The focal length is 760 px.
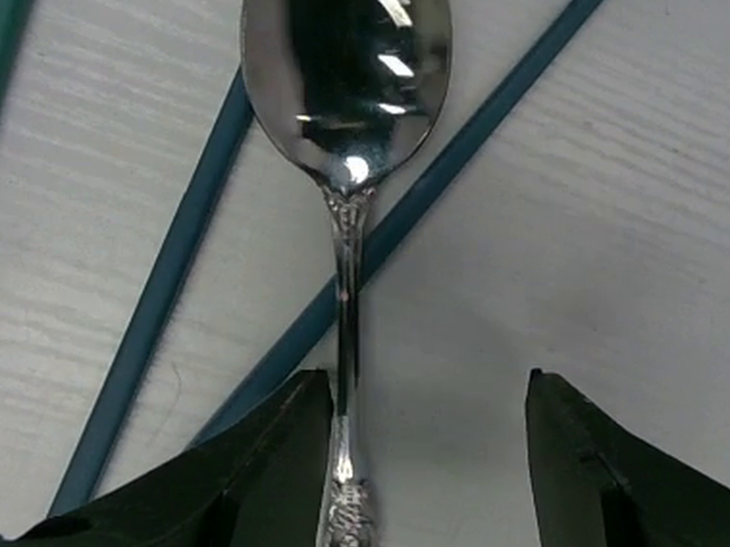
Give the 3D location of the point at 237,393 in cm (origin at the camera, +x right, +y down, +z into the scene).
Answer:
(-2.5, 2.4, 15.4)

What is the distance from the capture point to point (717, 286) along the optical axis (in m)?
0.152

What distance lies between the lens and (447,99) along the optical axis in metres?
0.139

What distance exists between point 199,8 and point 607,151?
3.10 inches

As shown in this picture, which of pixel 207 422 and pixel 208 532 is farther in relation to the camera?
pixel 207 422

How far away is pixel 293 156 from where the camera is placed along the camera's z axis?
132 mm

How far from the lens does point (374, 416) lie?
0.157m

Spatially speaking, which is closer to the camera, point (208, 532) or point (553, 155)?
point (208, 532)

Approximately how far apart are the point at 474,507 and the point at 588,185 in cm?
7.4

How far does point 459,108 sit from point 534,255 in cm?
3.2

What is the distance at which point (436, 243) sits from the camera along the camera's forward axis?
0.482 ft

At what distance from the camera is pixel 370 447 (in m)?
0.160

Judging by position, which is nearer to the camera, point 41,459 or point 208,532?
point 208,532

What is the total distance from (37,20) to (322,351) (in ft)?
0.255

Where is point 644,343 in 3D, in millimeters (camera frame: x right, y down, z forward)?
(59, 15, 155)

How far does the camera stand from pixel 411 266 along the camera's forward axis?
14.8cm

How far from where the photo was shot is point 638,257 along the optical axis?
149 mm

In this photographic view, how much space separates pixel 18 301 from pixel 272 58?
2.71 inches

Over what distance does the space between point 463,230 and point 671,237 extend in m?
0.042

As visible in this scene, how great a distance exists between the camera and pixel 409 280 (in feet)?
0.489

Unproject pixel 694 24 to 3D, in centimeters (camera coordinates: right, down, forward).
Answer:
(6.1, -4.6, 13.6)
